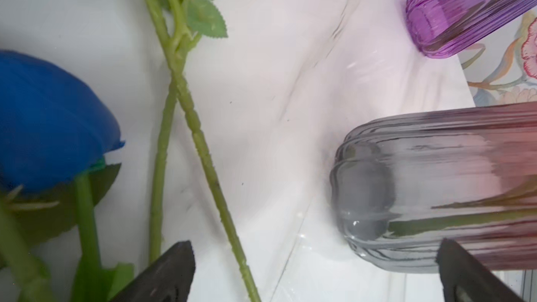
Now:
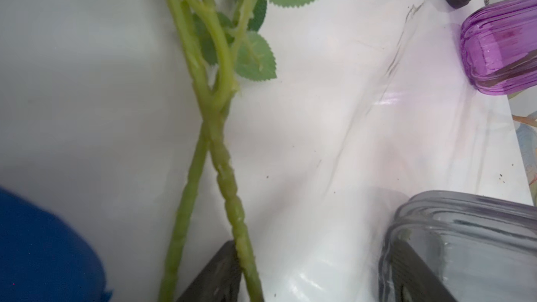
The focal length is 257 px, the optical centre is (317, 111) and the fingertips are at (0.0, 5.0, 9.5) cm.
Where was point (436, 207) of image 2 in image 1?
[377, 126]
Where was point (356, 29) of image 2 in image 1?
[301, 3]
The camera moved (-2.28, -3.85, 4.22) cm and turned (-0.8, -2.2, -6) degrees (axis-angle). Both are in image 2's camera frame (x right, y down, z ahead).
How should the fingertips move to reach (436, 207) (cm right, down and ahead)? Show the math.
Match in image 1: (377, 126)
Lens distortion: small
Corrected for the turn = (377, 126) rotated by (0.8, 2.2, 6) degrees = (386, 129)
Disparity in y = 129 − 207 = -78 px
Pixels from centre = 129 − 111 = 18 px
Depth = (focal length × move down − pixels from centre × move ahead) ÷ disparity = (257 × (-3.85) − 18 × 4.22) ÷ (-78) = (-989.45 − 75.96) ÷ (-78) = -1065.41 ÷ (-78) = 13.7 cm
Right of the camera ≈ 6.3 cm
Down from the camera ≈ 4.8 cm
From the fingertips = (right, down, depth) − fingertips = (6.3, 4.8, 13.7) − (0.0, 5.0, 9.5) = (6.3, -0.2, 4.2) cm
Between the fingers? no
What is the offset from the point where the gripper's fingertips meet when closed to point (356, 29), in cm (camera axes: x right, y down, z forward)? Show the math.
Match in image 1: (301, 3)
Lens distortion: small
Corrected for the turn = (301, 3) rotated by (0.8, 2.2, 6) degrees = (322, -2)
Disparity in x = 322 − 356 = -34 px
Pixels from centre = 322 − 317 = 5 px
Depth = (focal length × move right − pixels from centre × move ahead) ÷ disparity = (257 × (-2.28) − 5 × 4.22) ÷ (-34) = (-585.96 − 21.1) ÷ (-34) = -607.06 ÷ (-34) = 17.9 cm
Right of the camera ≈ 2.7 cm
Down from the camera ≈ -5.4 cm
From the fingertips = (right, down, depth) − fingertips = (2.7, -5.4, 17.9) − (0.0, 5.0, 9.5) = (2.7, -10.4, 8.4) cm
Between the fingers? no
